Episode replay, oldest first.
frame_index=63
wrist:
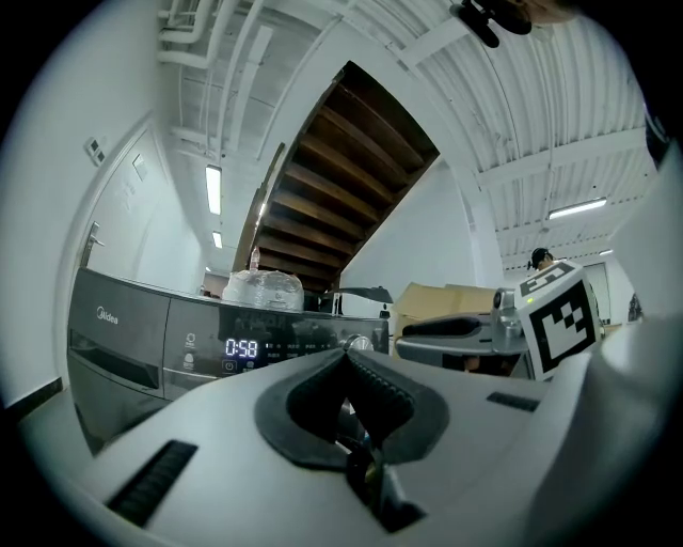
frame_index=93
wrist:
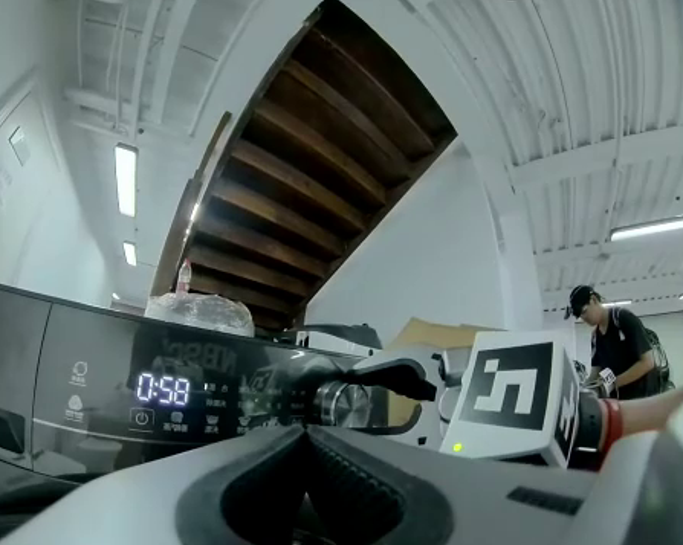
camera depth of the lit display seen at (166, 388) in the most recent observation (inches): 5
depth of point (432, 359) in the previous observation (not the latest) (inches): 5
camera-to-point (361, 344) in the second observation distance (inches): 51
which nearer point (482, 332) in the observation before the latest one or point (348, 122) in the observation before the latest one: point (482, 332) in the observation before the latest one
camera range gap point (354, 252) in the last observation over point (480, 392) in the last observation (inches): 77
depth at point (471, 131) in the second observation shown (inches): 57
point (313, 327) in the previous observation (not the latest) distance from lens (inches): 9
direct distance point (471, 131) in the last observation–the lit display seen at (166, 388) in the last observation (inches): 78
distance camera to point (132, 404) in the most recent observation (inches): 4
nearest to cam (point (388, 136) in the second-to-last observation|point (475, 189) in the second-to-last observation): point (388, 136) in the second-to-last observation
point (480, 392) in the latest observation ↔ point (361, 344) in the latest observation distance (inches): 48
